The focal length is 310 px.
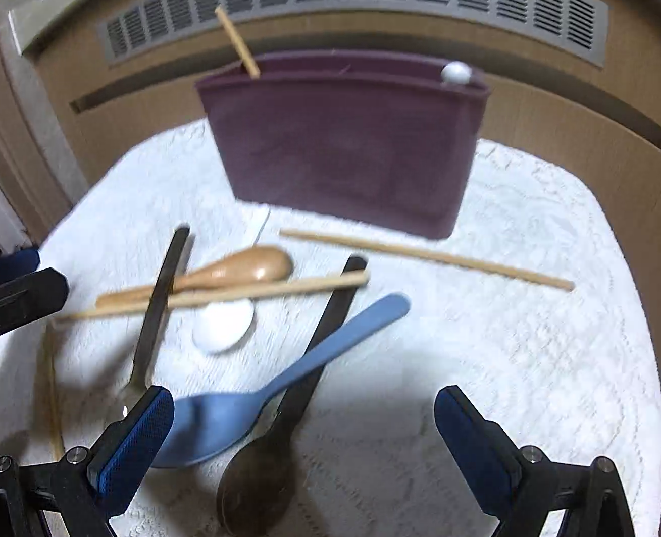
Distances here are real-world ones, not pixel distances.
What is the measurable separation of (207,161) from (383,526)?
32.7 centimetres

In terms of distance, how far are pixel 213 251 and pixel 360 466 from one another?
0.159 metres

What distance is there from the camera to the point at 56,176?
0.380 meters

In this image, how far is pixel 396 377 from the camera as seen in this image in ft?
0.446

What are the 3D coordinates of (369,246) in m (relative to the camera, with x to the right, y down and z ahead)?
(0.024, -0.014, 0.191)

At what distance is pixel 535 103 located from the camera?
22.5 centimetres

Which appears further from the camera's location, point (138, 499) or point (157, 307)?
point (157, 307)

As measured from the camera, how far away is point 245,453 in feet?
0.371

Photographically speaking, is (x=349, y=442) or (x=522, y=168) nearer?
(x=349, y=442)

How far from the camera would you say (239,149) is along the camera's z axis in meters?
0.198

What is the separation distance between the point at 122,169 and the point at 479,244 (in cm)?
39.8

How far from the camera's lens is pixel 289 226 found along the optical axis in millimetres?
211

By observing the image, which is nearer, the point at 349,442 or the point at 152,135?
the point at 349,442

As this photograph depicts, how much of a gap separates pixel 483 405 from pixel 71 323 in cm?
26.1

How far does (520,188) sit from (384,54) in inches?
6.25

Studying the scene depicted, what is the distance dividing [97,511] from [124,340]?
0.140 metres

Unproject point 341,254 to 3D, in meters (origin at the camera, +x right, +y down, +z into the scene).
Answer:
(0.006, -0.008, 0.190)

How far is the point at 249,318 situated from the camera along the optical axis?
161 mm

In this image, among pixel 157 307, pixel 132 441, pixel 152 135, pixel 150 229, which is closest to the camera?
pixel 132 441

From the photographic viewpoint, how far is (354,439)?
0.118m

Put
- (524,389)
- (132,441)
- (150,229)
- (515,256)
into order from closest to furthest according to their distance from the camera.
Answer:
1. (132,441)
2. (524,389)
3. (515,256)
4. (150,229)

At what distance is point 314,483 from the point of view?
105 mm

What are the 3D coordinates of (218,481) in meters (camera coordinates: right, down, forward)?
(-0.047, 0.091, 0.104)
